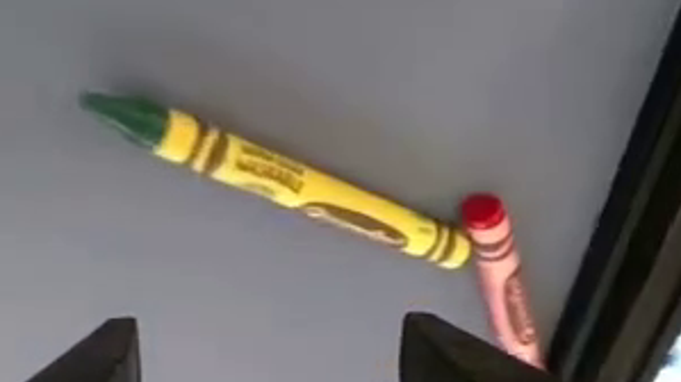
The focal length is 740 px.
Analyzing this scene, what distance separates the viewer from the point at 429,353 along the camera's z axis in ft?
0.311

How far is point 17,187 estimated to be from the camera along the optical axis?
12.0cm

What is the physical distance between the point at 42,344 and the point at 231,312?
0.040 metres

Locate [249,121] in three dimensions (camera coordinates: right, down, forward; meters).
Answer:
(-0.017, -0.012, 0.132)

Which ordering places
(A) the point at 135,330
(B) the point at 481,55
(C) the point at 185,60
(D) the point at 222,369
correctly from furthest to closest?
1. (D) the point at 222,369
2. (B) the point at 481,55
3. (C) the point at 185,60
4. (A) the point at 135,330

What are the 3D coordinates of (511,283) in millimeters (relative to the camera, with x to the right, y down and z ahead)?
(38, 21, 178)

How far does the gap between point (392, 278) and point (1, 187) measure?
0.088 metres

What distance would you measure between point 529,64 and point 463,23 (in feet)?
0.062

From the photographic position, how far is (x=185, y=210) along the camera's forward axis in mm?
137

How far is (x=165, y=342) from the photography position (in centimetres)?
15.4

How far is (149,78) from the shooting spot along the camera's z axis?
0.119m

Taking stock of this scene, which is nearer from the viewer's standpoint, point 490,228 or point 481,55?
point 481,55

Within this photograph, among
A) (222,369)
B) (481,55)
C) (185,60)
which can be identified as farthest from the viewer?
(222,369)

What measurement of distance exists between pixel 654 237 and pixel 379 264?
0.205ft

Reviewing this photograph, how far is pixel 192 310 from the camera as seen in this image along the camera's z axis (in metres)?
0.152

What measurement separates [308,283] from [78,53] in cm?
7.2

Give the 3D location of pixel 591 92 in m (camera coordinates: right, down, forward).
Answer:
(0.049, -0.019, 0.161)

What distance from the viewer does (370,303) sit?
172 millimetres

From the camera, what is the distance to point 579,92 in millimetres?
159

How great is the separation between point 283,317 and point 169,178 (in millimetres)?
47

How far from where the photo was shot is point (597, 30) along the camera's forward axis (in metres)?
0.153

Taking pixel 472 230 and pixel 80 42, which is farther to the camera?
pixel 472 230

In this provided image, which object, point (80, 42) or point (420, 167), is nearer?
point (80, 42)
